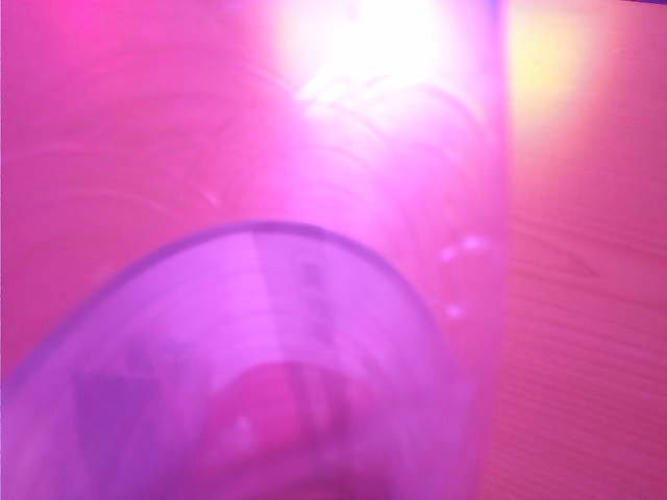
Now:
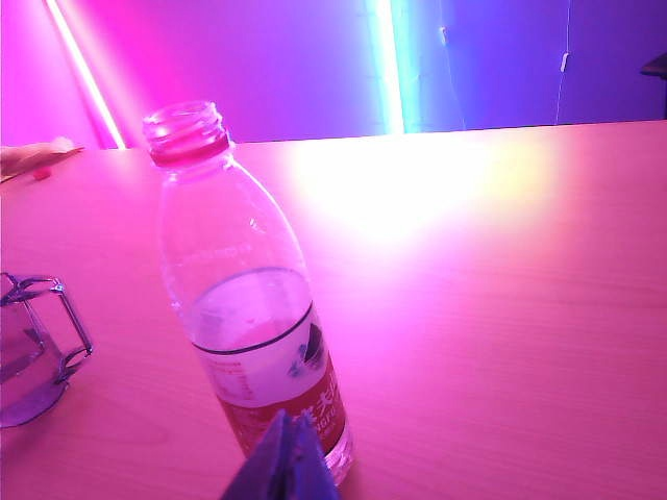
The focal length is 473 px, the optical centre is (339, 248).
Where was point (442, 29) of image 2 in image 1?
out of view
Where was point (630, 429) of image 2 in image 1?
out of view
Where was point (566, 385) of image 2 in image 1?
out of view
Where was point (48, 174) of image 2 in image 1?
out of view
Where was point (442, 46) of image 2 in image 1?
out of view
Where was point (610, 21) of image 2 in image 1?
out of view
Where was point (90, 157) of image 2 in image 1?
out of view
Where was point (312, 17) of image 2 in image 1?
out of view
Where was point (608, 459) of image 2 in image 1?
out of view
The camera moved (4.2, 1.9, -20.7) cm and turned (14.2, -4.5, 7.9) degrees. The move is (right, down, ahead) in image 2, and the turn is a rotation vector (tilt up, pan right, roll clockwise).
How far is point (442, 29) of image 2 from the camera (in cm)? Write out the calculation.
Same point in image 1: out of view, so can't triangulate
Estimated depth: about 185.0 cm
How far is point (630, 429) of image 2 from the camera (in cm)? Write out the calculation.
Same point in image 1: out of view, so can't triangulate
Estimated depth: about 28.7 cm
